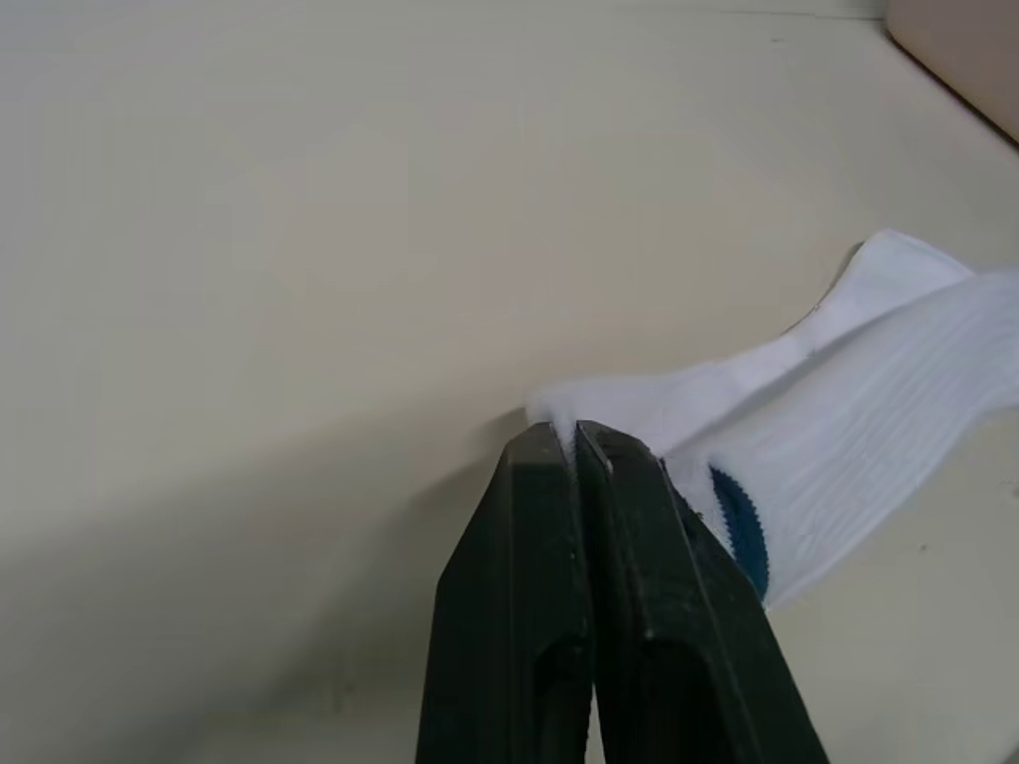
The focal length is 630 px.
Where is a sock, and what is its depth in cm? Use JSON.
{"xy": [833, 494], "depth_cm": 12.3}
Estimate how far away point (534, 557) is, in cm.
6.3
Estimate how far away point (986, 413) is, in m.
0.162
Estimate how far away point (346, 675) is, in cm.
9.4
